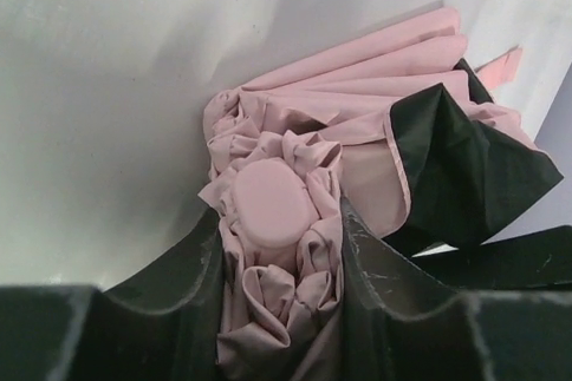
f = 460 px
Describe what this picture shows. A dark gripper is closed around a bunched-up piece of pink material, with folded pink and black material fanning out beside it over a pale surface.
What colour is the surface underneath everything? The surface is a pale greyish white.
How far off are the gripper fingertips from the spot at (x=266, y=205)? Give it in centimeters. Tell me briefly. Straight-line range from the fingertips to the spot at (x=266, y=205): 3.4cm.
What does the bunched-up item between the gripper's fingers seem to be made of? Thin, smooth fabric
